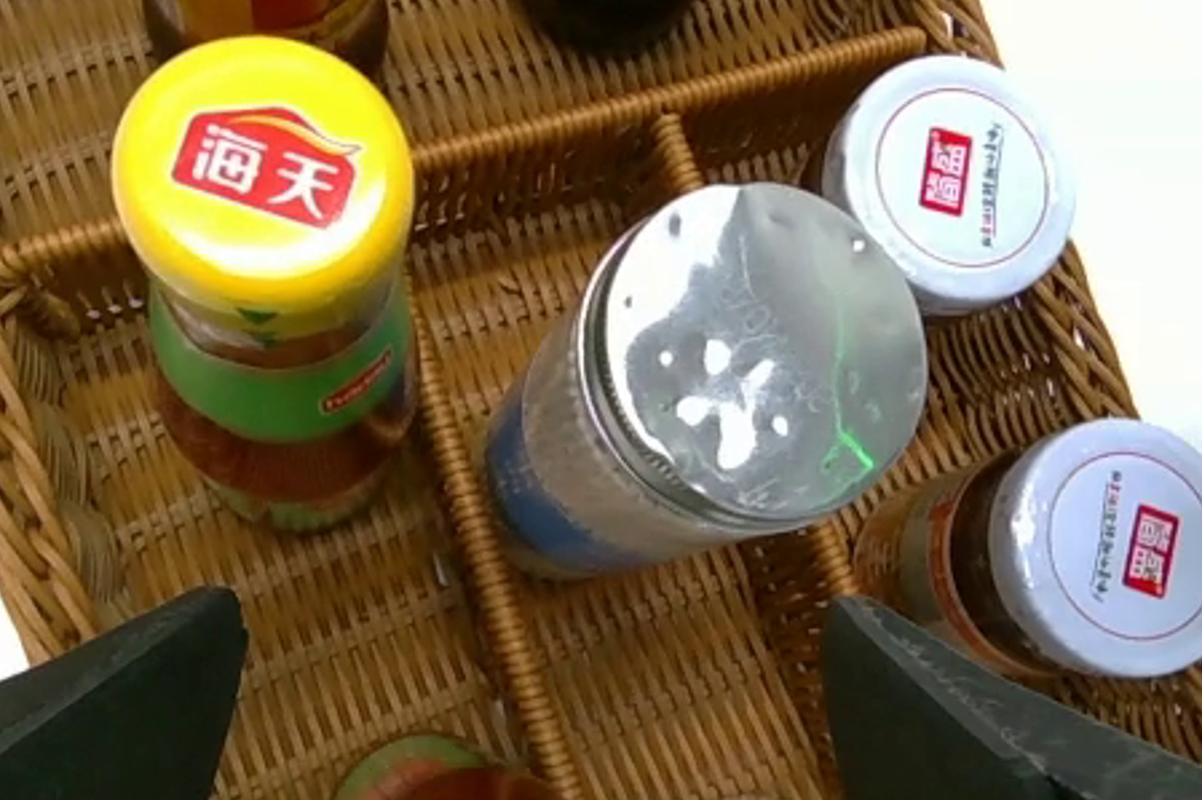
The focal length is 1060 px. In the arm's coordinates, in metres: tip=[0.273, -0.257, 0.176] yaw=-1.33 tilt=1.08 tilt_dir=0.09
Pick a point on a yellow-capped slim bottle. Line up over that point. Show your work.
Yellow-capped slim bottle: at (266, 169)
Where the gripper would land: (400, 650)
Error right in the picture ≈ -0.037 m
Error up in the picture ≈ 0.046 m
Picture right, in the arm's axes = (cos(yaw), sin(yaw)) = (cos(-1.33), sin(-1.33)) = (0.238, -0.971)
Picture up, in the arm's axes = (-sin(yaw), cos(yaw)) = (0.971, 0.238)
Move = error right * picture right + error up * picture up = -0.037 * (0.238, -0.971) + 0.046 * (0.971, 0.238) = (0.036, 0.047) m
New position = tip + move = (0.273, -0.257) + (0.036, 0.047) = (0.309, -0.210) m
Distance to move = sqrt(0.036^2 + 0.047^2) = 0.059 m
Lined up before the move (within 0.02 m)? 0.059 >= 0.02, so no
